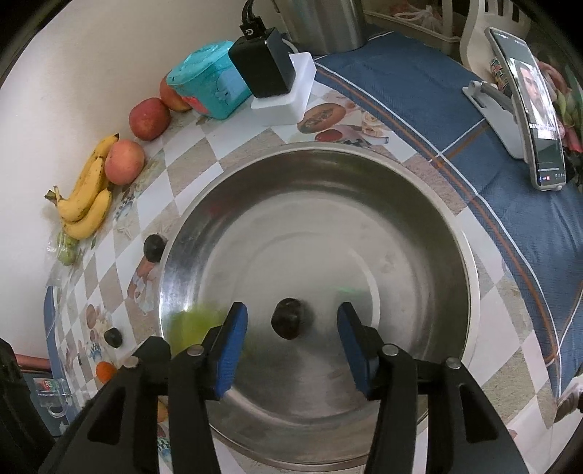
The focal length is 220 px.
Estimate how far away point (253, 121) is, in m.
0.222
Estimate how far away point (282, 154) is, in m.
0.158
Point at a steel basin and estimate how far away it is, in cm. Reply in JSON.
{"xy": [429, 226], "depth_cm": 12.1}
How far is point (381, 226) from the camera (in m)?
0.151
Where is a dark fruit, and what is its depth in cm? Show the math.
Location: (288, 323)
Opposite edges: (281, 337), (293, 298)
Span in pixels = √((293 − 281)² + (337 − 298)²) = 41 px
Physical span ≈ 2.8 cm
Distance from the camera = focal length × physical span / span in pixels = 220 × 2.8 / 41 = 15.0 cm
